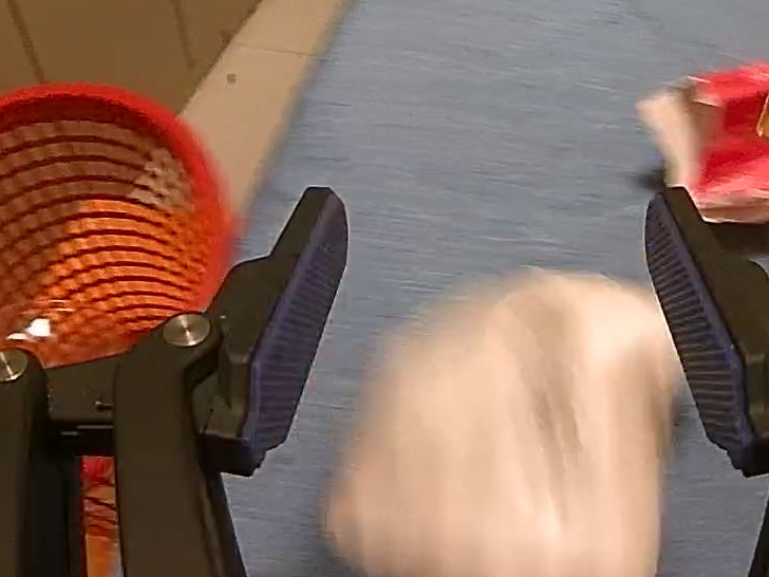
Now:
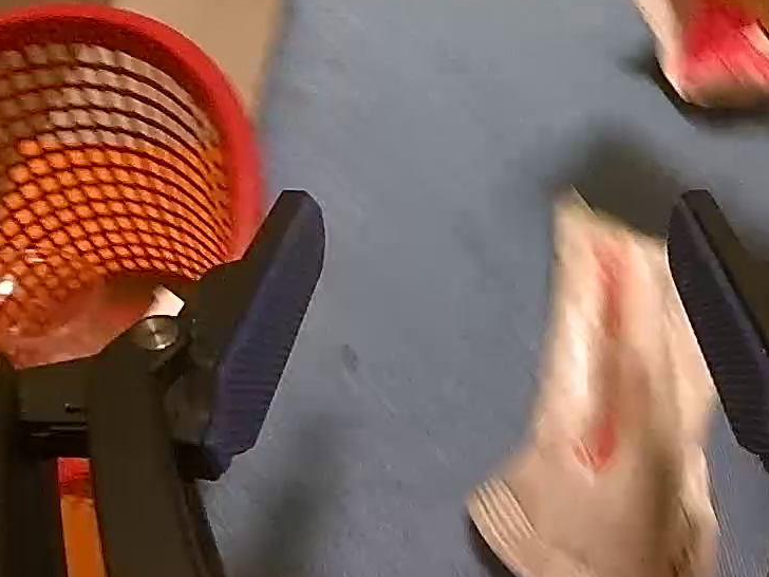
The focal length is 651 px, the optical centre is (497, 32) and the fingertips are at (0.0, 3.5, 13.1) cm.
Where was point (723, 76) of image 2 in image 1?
[738, 199]
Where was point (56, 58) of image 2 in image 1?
[89, 134]
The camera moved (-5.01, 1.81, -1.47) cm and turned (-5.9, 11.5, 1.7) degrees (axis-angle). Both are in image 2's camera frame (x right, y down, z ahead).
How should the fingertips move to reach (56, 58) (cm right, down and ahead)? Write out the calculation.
Same point in image 1: (89, 134)
Lens distortion: significant, but it mostly cancels in the depth
Corrected for the turn = (89, 134) rotated by (5.9, -11.5, -1.7) degrees = (-112, 93)
Parallax in x = -112 − 56 = -168 px
Pixels from centre = -112 − 497 = -609 px
Depth = (focal length × move right − pixels from centre × move ahead) ÷ parallax = (651 × (-5.01) − (-609) × (-1.47)) ÷ (-168) = (-3261.51 − 895.23) ÷ (-168) = -4156.74 ÷ (-168) = 24.7 cm
Right of the camera ≈ -20.1 cm
Down from the camera ≈ 1.2 cm
Offset = (right, down, depth) − fingertips = (-20.1, 1.2, 24.7) − (0.0, 3.5, 13.1) = (-20.1, -2.3, 11.6) cm
Between the fingers? no
